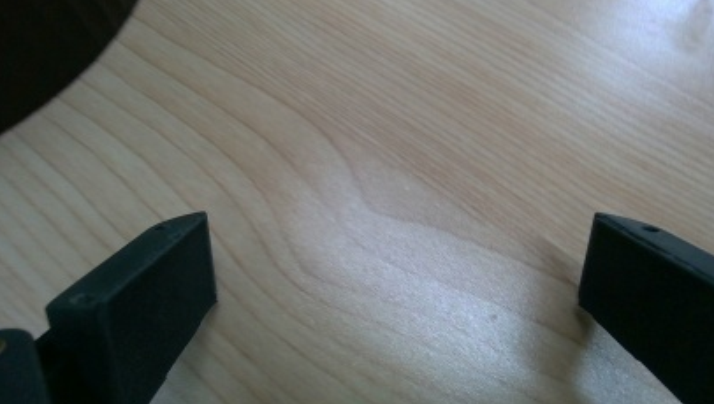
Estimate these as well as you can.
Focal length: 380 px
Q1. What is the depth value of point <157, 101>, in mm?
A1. 126 millimetres.

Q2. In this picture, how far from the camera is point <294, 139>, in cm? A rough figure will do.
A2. 12 centimetres.

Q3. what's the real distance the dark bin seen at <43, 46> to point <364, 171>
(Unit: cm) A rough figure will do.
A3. 11 centimetres.

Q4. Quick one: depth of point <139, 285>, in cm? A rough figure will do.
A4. 6 centimetres.

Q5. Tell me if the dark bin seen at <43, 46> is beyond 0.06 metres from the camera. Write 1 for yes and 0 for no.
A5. 1

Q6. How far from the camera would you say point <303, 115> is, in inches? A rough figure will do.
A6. 5 inches.

